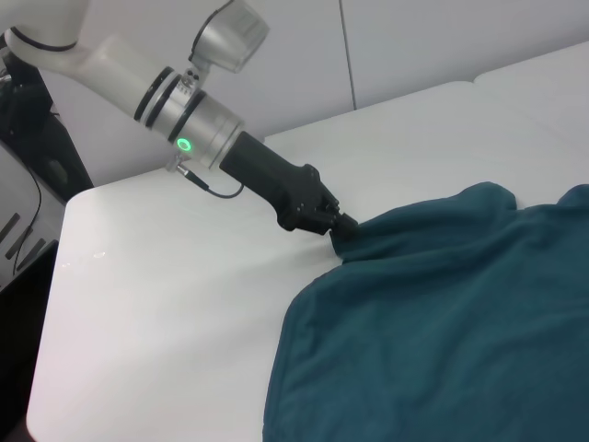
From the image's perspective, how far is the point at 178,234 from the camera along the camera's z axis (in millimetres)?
644

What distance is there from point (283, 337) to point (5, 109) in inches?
52.05

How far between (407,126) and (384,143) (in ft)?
0.153

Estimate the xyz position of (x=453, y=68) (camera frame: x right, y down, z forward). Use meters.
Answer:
(0.221, -0.223, 0.813)

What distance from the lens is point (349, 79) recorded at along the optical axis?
0.782 m

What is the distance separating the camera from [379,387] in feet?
1.355

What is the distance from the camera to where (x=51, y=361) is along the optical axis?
0.514 metres

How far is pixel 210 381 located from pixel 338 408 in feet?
0.367

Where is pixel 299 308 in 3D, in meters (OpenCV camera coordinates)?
(-0.001, 0.074, 0.476)

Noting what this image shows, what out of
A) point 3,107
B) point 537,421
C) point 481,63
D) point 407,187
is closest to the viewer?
point 537,421

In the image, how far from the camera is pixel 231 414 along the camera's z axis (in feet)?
1.389

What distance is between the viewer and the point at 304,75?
76.2 cm

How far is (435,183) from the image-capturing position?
0.616 metres

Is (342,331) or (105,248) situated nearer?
(342,331)

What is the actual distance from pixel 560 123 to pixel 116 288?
53.6 centimetres

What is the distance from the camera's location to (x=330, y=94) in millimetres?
789

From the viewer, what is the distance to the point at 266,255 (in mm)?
576

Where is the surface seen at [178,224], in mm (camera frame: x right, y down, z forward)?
(-145, 2, 663)

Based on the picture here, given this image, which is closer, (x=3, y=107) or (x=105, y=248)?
(x=105, y=248)

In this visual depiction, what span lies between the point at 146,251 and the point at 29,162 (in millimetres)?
1265

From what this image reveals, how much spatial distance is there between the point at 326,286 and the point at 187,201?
0.937 feet

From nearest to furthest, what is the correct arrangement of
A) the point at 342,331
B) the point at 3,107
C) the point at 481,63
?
the point at 342,331
the point at 481,63
the point at 3,107

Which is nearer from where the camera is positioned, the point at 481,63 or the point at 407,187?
the point at 407,187
